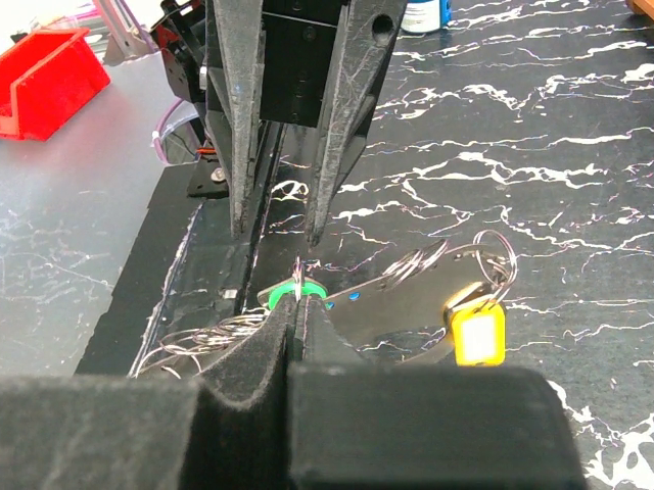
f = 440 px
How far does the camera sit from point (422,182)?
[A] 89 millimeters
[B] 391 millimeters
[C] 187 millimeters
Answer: [B] 391 millimeters
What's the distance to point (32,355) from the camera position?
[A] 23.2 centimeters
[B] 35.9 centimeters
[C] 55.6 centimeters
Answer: [B] 35.9 centimeters
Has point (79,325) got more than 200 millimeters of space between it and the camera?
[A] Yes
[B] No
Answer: [A] Yes
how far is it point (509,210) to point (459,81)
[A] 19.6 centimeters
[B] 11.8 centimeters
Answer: [A] 19.6 centimeters
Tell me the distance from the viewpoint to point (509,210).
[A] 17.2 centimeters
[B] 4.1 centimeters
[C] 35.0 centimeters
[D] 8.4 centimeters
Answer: [C] 35.0 centimeters
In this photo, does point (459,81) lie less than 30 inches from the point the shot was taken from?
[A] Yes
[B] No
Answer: [A] Yes
